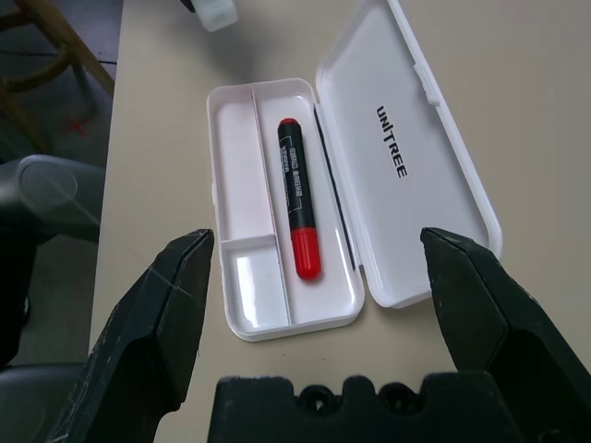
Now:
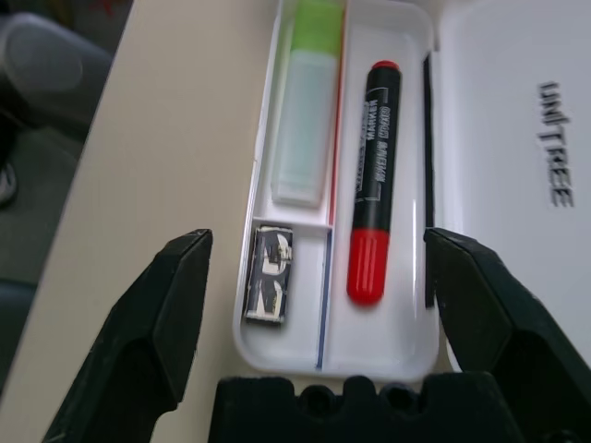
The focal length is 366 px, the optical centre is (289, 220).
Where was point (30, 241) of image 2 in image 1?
[48, 353]
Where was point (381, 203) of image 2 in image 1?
[304, 209]
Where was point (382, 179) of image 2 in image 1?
[300, 194]
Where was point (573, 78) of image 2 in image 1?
[388, 101]
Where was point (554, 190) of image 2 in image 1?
[398, 169]
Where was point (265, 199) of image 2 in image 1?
[228, 227]
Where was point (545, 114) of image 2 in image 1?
[383, 126]
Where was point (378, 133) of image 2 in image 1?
[291, 166]
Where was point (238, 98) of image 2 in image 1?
[195, 169]
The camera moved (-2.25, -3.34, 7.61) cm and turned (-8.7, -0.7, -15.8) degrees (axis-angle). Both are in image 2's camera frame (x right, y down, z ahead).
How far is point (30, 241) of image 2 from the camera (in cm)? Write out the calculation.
Same point in image 1: (48, 353)
Lens distortion: small
Corrected for the turn = (48, 353) rotated by (8.7, 0.7, 15.8) degrees = (42, 227)
Disparity in y = 227 - 241 = -14 px
Pixels from centre = 227 - 220 = 7 px
Depth = (focal length * move down - pixels from centre * move ahead) / disparity = (366 * (-3.34) - 7 * 7.61) / (-14) = (-1222.44 - 53.27) / (-14) = -1275.71 / (-14) = 91.1 cm
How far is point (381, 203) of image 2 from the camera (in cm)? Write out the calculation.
Same point in image 1: (304, 209)
Lens distortion: small
Corrected for the turn = (304, 209) rotated by (8.7, 0.7, 15.8) degrees = (319, 159)
Disparity in x = 319 - 381 = -62 px
Pixels from centre = 319 - 289 = 30 px
Depth = (focal length * move right - pixels from centre * move ahead) / disparity = (366 * (-2.25) - 30 * 7.61) / (-62) = (-823.5 - 228.3) / (-62) = -1051.8 / (-62) = 17.0 cm
